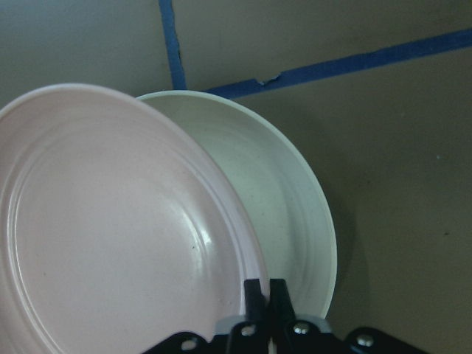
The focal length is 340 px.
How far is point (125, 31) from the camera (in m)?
0.249
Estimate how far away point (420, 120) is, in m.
0.199
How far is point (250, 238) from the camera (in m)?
0.158
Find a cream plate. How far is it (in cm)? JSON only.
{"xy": [280, 199], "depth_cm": 21.7}
